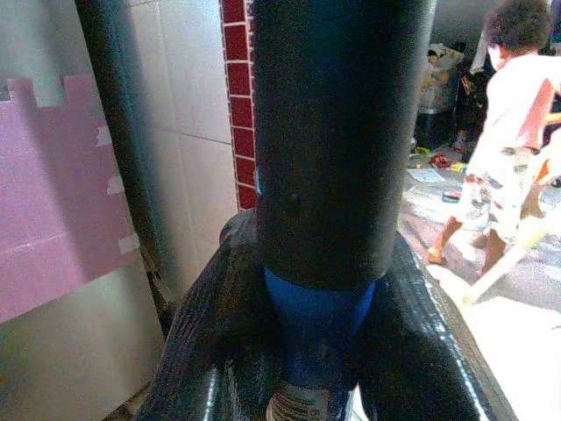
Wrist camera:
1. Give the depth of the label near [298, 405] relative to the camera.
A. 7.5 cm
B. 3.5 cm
A
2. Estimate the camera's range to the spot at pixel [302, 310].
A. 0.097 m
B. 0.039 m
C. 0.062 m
C
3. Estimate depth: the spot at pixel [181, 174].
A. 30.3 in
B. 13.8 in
A
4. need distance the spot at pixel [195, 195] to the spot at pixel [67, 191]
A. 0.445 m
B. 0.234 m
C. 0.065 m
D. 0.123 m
B
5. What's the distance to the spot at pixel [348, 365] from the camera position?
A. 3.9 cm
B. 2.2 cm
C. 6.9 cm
C
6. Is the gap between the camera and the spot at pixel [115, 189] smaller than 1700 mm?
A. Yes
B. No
A
